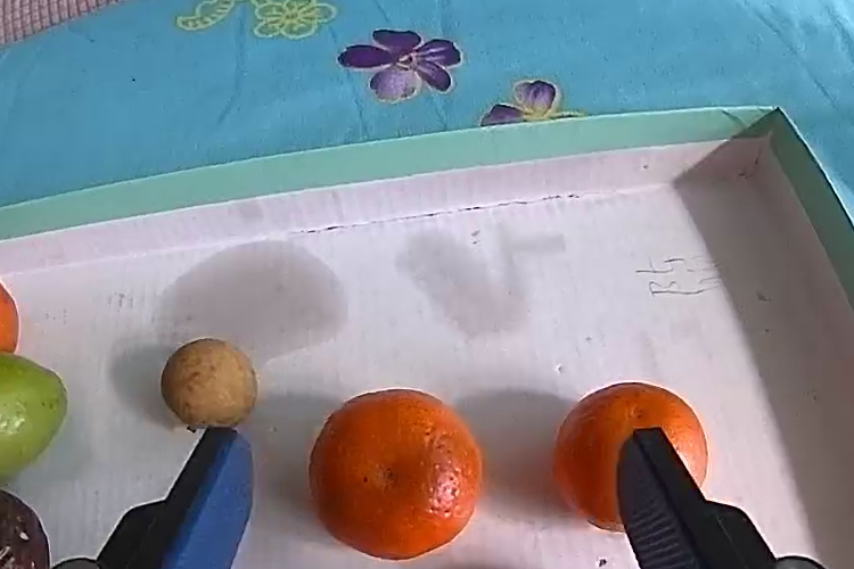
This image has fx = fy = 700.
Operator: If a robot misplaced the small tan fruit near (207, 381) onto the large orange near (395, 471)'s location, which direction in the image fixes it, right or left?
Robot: left
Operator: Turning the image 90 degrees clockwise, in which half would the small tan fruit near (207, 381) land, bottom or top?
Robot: top
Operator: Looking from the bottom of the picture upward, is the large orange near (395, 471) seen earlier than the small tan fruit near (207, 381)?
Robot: yes
